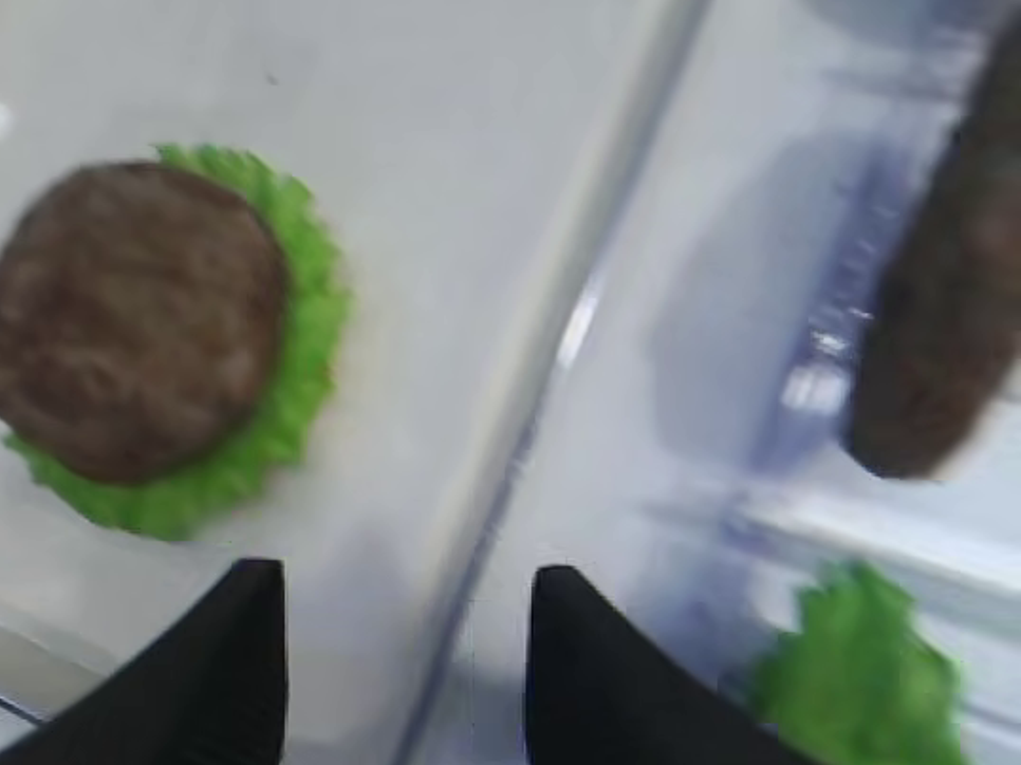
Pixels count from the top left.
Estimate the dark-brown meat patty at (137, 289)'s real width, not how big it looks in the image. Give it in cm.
8.6 cm.
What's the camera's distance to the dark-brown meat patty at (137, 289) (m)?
0.247 m.
